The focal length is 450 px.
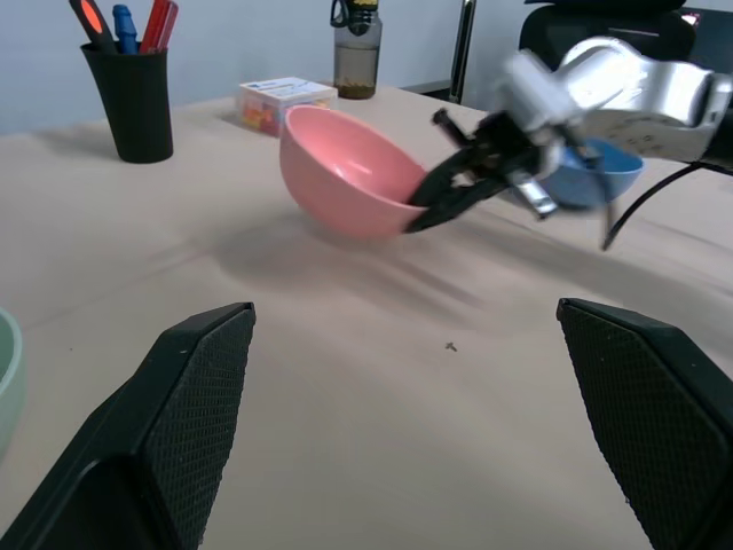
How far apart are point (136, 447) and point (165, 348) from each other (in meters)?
0.020

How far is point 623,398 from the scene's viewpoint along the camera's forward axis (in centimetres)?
7.8

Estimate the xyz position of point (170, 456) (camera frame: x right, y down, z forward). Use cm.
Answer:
(-2.7, 2.4, 6.1)

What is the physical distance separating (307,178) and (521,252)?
20.7 cm

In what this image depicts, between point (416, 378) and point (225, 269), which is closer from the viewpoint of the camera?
point (416, 378)

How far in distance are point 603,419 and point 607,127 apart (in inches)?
12.63

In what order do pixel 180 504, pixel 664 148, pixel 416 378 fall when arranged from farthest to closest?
pixel 664 148 → pixel 416 378 → pixel 180 504

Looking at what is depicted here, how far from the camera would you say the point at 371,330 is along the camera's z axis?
0.311 metres

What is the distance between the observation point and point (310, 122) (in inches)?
15.00

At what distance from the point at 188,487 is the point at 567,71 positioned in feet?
1.141

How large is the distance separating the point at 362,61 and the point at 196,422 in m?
0.827

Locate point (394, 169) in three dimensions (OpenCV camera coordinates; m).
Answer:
(0.022, -0.098, 0.406)

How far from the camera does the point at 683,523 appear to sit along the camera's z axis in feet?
0.208

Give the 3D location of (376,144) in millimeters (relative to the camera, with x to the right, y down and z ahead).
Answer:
(6, -121, 410)

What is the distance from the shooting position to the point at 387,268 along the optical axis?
0.373m

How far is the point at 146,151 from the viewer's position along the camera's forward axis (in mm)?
523

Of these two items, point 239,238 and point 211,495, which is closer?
point 211,495

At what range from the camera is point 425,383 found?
0.273 m

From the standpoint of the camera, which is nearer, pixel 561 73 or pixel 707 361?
pixel 707 361

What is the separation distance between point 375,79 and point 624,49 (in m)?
0.577

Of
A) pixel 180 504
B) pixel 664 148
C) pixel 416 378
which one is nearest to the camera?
pixel 180 504

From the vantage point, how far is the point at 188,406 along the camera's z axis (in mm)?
67

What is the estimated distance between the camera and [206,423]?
0.073 m
